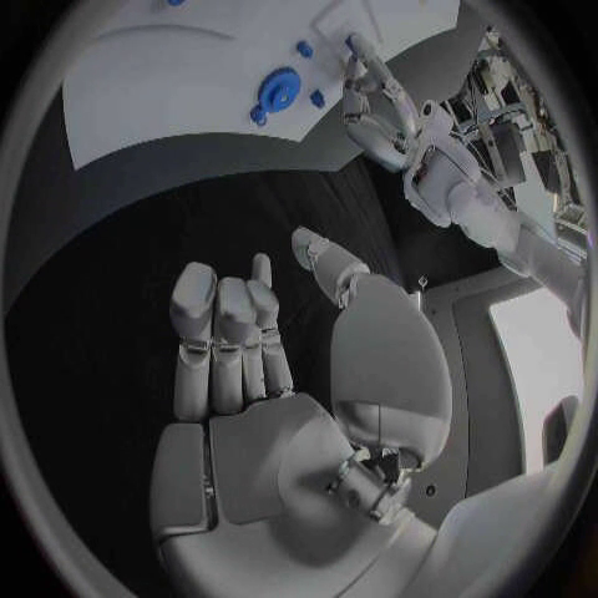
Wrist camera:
proximity winner point (289,141) vs point (217,121): Point (217,121).
Euclidean point (274,165)–point (289,141): 0.08 metres.
d(point (432,257), point (170,136)): 3.68 metres.
point (274,165) or point (283,112) nearer camera: Point (283,112).
relative depth point (432,257) wrt point (170,136): 2.37 metres.
camera depth of point (170,150): 0.15 metres.
